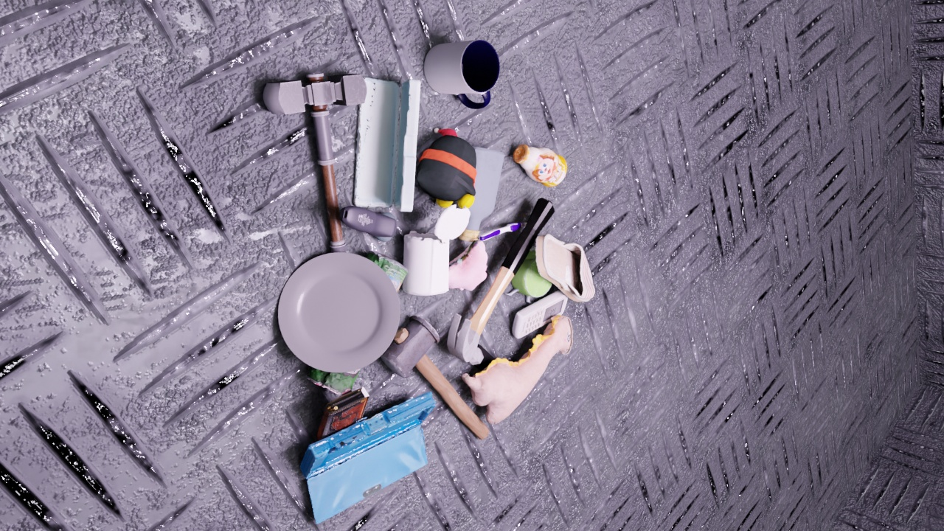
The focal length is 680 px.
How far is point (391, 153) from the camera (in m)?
0.991
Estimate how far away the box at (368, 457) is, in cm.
112.5
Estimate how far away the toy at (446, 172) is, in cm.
109.5
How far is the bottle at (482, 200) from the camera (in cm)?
117.2
